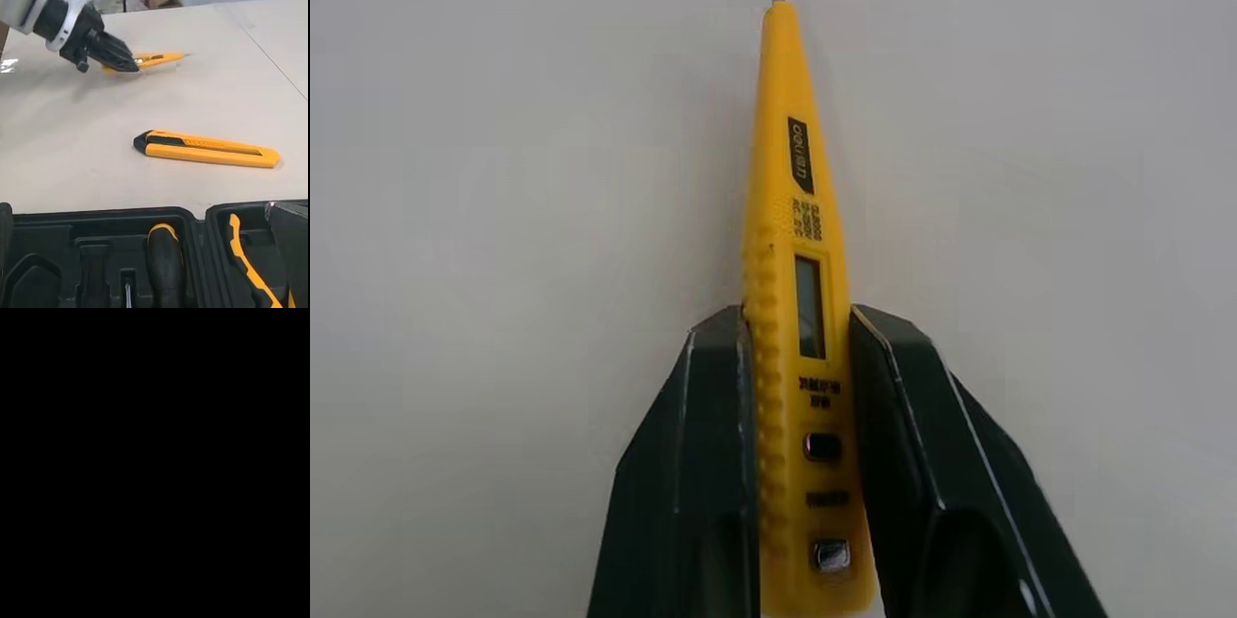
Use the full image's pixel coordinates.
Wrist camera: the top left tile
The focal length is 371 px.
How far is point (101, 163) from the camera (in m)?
0.383
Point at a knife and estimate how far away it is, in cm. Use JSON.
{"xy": [207, 149], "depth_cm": 37.4}
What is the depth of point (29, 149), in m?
0.406
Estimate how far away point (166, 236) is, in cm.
28.1
